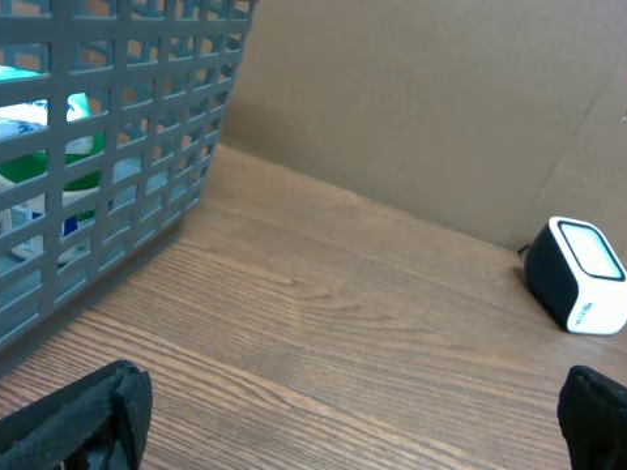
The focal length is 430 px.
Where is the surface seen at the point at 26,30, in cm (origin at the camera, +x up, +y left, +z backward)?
(7.3, 10.2, -15.9)

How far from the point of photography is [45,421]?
71 millimetres

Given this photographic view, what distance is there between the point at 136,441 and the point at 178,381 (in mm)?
205

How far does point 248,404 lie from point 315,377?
55 mm

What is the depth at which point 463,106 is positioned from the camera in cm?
54.9

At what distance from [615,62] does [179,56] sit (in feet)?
1.630

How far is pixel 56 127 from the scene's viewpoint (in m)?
0.193

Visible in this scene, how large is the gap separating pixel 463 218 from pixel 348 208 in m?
0.176

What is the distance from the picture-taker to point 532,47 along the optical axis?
0.494 metres

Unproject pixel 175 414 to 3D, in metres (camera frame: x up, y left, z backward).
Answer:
(-0.111, 0.085, -0.269)

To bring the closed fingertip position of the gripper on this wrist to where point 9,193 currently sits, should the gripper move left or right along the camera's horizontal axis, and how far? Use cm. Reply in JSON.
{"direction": "left", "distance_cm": 13.3}

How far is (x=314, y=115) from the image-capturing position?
619mm

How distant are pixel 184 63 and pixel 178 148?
66mm

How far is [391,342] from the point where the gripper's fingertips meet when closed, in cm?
29.0

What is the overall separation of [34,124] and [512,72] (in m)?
0.505

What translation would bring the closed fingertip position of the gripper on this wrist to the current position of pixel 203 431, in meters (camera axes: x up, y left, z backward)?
(-0.086, 0.073, -0.168)

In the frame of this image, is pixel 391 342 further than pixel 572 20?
No

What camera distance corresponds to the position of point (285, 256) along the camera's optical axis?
44.4 centimetres

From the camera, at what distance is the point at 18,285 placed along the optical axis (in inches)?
9.35

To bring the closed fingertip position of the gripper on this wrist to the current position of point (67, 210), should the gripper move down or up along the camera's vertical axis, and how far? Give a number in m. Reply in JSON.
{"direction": "up", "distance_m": 0.046}

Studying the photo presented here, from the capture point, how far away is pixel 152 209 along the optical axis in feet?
1.201

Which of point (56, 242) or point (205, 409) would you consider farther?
point (205, 409)

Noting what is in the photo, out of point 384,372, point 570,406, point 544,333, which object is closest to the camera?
point 570,406

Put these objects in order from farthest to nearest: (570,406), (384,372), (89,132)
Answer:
(384,372) → (89,132) → (570,406)

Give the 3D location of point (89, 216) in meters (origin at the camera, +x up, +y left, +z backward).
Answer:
(0.012, 0.138, -0.272)

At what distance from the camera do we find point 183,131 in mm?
309

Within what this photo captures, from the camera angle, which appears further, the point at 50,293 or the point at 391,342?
the point at 391,342
